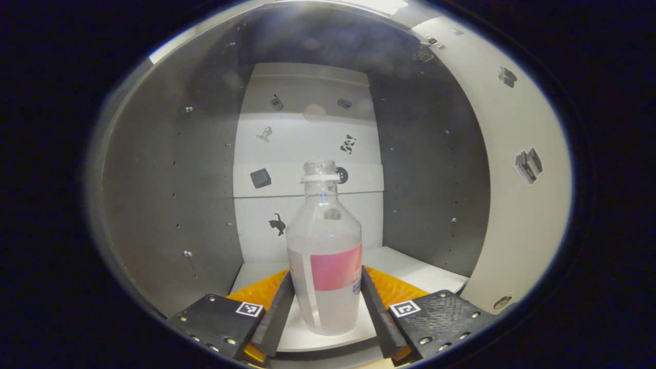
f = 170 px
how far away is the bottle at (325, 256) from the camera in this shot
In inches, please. 3.7
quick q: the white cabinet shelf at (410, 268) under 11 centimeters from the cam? nope
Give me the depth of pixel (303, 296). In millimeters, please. 100
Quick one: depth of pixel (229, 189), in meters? 0.288
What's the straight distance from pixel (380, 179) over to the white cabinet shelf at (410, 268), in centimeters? 25.8
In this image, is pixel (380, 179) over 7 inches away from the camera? yep
